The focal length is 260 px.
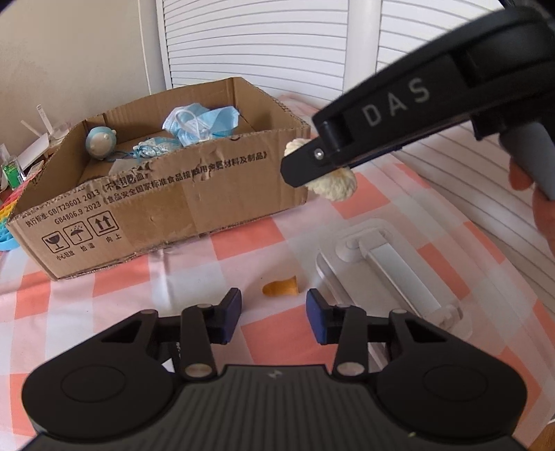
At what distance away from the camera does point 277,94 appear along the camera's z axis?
49.9 centimetres

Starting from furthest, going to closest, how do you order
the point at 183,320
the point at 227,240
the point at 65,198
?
the point at 227,240
the point at 65,198
the point at 183,320

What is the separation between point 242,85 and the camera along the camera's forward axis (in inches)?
12.61

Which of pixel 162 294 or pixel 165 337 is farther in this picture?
pixel 162 294

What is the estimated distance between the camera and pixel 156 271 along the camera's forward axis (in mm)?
186

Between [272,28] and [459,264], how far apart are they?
0.514 m

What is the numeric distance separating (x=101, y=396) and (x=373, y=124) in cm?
9.9

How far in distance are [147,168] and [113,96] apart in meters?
0.849

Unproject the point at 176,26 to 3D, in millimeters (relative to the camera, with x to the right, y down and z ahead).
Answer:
(-307, -645, 569)

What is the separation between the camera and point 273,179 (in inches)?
7.61

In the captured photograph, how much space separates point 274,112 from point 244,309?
0.178m

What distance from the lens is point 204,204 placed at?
0.186 m

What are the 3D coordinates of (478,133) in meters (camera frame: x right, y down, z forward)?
(0.083, -0.040, 0.075)

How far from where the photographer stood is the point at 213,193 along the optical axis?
182mm

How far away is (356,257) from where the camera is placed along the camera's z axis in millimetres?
169

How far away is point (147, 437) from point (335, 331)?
0.082m

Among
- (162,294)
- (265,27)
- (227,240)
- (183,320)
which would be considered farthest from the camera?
(265,27)

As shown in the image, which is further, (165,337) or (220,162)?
(220,162)

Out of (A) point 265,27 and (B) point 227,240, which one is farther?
(A) point 265,27

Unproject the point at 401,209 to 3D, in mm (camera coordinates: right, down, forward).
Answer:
(121, -23, 225)

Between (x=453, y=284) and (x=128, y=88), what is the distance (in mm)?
1023

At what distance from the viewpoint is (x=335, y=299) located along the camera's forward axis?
0.166 metres

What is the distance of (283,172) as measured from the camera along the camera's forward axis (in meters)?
0.142
